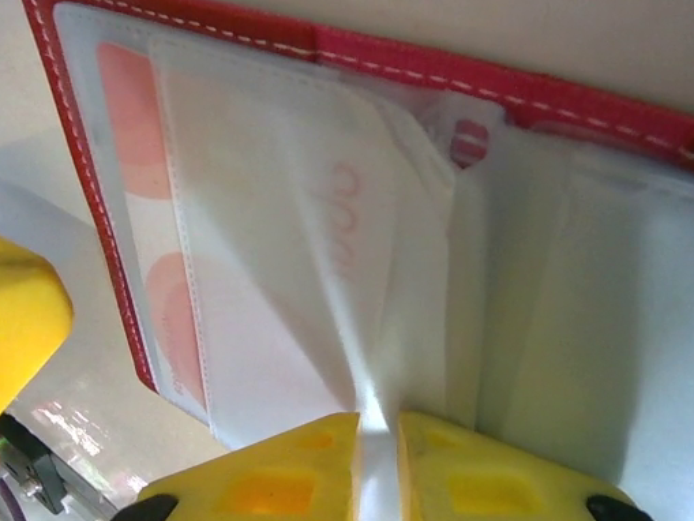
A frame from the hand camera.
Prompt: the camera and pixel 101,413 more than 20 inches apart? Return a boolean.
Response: false

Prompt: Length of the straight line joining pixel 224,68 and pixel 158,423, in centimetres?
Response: 13.6 centimetres

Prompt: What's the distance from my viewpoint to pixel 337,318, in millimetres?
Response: 85 millimetres

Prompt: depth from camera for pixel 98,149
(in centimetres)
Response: 10.2 centimetres

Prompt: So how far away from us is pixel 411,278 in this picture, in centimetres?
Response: 7.2 centimetres

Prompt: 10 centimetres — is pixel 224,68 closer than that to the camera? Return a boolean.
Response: true

